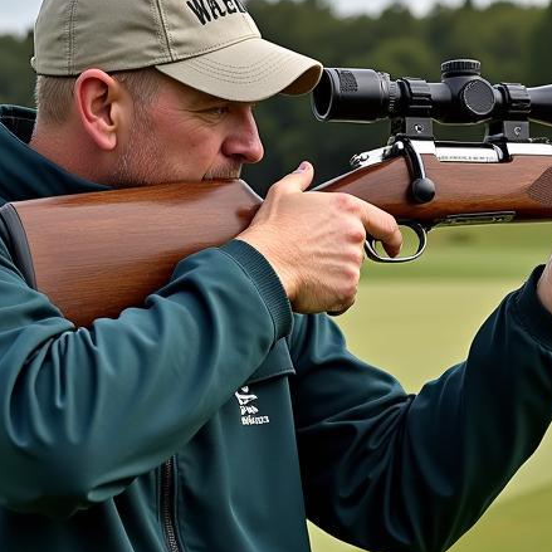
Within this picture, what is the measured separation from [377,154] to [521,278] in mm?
36238

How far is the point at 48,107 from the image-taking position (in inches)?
105

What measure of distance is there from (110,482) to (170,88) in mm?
729

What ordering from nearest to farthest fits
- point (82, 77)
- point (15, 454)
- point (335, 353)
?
point (15, 454), point (82, 77), point (335, 353)

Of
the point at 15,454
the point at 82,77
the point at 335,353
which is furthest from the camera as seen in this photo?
the point at 335,353

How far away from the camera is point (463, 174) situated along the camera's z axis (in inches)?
126

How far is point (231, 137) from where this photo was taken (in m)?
2.73

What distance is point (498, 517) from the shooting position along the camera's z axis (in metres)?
11.0

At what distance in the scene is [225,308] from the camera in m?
2.37

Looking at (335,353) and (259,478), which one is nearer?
(259,478)

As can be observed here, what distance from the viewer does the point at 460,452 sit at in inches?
113

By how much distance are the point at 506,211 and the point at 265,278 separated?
94cm

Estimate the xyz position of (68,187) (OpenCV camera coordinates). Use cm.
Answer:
(-35, -15, 267)

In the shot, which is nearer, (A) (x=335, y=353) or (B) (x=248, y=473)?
(B) (x=248, y=473)

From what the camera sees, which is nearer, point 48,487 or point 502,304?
point 48,487

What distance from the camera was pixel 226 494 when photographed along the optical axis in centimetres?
248

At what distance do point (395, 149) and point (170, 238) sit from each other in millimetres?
641

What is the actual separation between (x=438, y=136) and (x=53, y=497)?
1504 mm

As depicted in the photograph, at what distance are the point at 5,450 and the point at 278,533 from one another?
0.59 metres

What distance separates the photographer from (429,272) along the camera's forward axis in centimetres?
4336

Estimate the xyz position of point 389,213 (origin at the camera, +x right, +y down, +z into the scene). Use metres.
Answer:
(0.22, -0.12, 3.06)

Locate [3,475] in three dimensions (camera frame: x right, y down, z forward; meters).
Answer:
(-0.38, 0.28, 2.18)

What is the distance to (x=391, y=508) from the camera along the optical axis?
2943 mm
